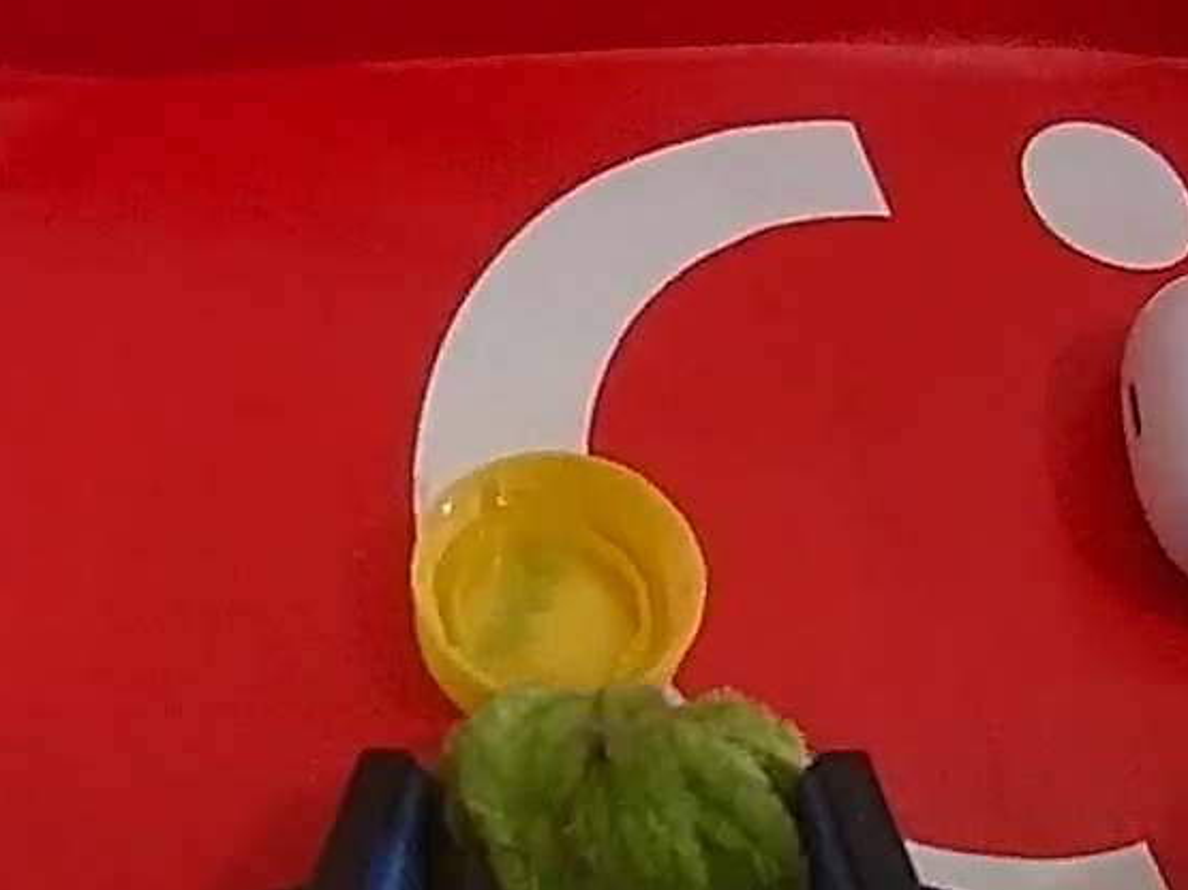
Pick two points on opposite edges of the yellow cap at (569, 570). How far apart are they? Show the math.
Real span ≈ 3.1 cm
Edge pixels: (411, 596), (700, 550)
Span in pixels = √((700 − 411)² + (596 − 550)²) = 293 px
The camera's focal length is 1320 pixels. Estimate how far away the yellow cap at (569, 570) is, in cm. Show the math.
Depth = focal length × real span ÷ span in pixels = 1320 × 3.1 ÷ 293 = 14.0 cm
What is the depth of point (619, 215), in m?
0.18
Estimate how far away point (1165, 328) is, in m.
0.16
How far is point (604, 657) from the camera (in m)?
0.14
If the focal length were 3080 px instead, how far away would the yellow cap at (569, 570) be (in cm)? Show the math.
Depth = focal length × real span ÷ span in pixels = 3080 × 3.1 ÷ 293 = 32.6 cm
